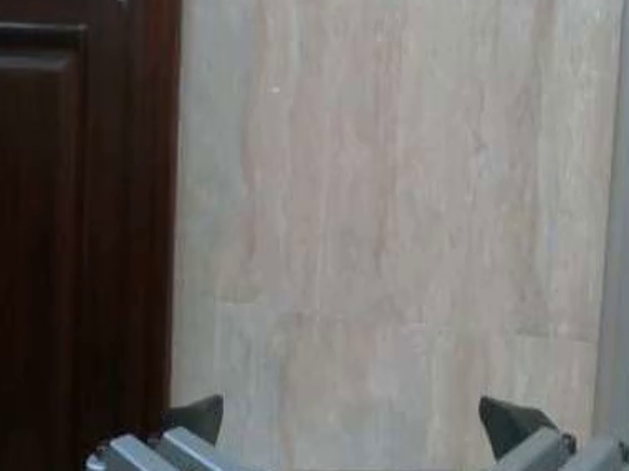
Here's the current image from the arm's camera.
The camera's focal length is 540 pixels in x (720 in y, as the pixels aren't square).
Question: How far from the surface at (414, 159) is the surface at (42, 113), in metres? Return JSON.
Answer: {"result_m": 0.556}

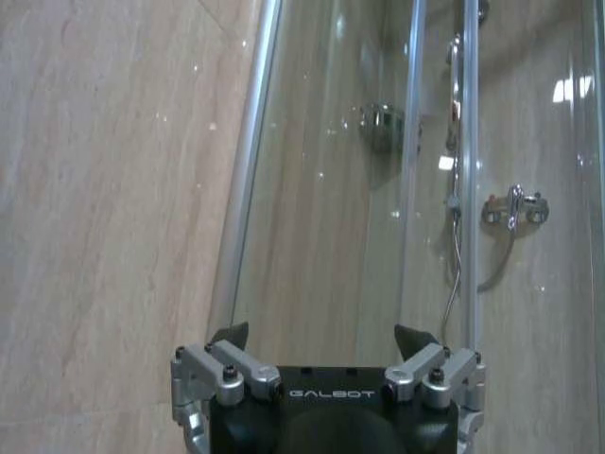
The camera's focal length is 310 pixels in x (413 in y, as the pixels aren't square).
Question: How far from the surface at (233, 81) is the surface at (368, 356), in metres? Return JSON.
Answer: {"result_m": 0.983}

